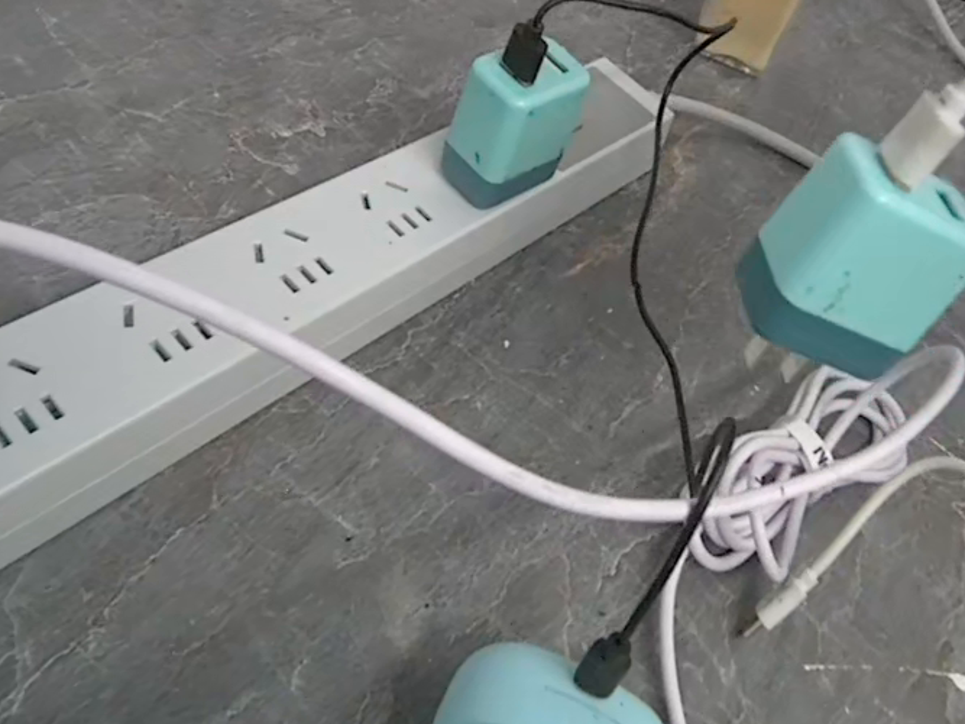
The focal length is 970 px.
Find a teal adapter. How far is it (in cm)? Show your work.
Position in the image: (515, 113)
Opposite edges: (460, 97), (569, 148)
Size in the image = sqrt((569 - 460)^2 + (148 - 97)^2) = 120 px
True size: about 4.2 cm
Depth = focal length * true size / size in the image = 970 * 4.2 / 120 = 34.0 cm
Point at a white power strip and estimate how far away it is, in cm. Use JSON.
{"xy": [117, 435], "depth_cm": 24.6}
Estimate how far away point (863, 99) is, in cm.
53.8
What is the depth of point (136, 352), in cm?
26.0
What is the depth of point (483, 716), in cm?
22.2
